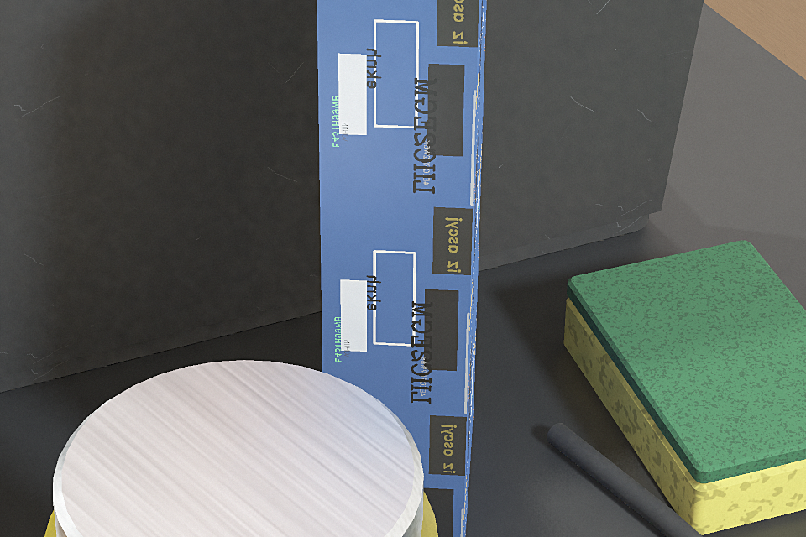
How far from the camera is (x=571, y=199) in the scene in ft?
2.508

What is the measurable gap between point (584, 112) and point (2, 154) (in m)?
0.181

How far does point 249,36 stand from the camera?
2.176ft

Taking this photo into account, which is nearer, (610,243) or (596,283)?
(596,283)

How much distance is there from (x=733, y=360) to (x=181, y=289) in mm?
160

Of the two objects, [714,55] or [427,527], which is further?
[714,55]

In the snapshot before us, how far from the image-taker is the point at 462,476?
24.54 inches

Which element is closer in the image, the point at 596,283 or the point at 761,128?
the point at 596,283

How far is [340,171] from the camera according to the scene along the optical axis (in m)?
0.571

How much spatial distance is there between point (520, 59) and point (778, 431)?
13.1cm

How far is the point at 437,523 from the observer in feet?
2.078

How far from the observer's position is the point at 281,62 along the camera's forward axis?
26.56 inches

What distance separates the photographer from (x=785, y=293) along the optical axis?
28.46 inches

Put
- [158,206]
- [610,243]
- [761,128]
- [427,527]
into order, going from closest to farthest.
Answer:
[427,527]
[158,206]
[610,243]
[761,128]

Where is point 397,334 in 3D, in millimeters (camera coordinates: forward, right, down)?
(598, -1, 16)

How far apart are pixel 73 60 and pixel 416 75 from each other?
127 millimetres

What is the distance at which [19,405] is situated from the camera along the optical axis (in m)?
0.719

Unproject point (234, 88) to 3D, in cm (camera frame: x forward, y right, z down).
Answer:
(67.4, -4.6, -4.9)

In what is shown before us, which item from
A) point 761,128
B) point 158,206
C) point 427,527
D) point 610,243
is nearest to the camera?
point 427,527

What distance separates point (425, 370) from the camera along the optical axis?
0.604 metres

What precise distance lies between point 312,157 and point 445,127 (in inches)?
5.82

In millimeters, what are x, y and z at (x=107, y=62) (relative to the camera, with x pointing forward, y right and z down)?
(649, -78, -54)

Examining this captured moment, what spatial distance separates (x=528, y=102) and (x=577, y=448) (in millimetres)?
104
